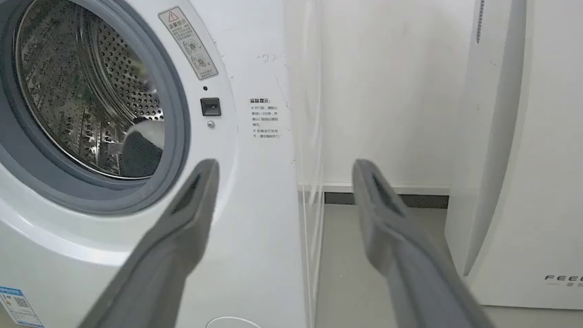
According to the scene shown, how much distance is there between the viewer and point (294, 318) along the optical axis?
51.7cm

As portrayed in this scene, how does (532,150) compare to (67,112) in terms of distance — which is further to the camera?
(67,112)

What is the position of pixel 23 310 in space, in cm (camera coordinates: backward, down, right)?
(-64.3, 29.0, -52.9)

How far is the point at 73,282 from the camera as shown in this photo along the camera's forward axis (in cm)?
56.6

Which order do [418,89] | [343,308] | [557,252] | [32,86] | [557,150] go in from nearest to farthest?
[557,150], [32,86], [557,252], [343,308], [418,89]

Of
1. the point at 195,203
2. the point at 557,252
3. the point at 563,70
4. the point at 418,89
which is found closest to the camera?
the point at 195,203

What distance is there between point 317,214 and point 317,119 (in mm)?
204

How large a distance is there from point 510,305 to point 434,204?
0.339 metres

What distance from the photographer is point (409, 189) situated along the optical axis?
0.964 meters

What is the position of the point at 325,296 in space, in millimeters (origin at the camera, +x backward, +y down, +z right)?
(-741, 284, 74)

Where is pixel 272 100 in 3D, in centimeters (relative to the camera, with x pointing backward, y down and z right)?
(-36.0, -6.8, -2.0)

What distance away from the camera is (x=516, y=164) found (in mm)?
515

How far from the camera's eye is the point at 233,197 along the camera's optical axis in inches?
16.77

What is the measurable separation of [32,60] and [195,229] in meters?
0.618

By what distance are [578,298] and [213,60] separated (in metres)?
0.760

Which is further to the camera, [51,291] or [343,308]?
[343,308]

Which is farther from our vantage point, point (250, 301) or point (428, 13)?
point (428, 13)

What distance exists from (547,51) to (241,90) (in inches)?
15.76

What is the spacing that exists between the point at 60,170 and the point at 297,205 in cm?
41.0

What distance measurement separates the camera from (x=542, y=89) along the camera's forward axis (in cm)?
45.9

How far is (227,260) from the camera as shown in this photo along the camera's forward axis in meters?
0.479

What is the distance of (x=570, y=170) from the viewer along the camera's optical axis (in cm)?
50.3

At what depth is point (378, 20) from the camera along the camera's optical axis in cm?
78.3
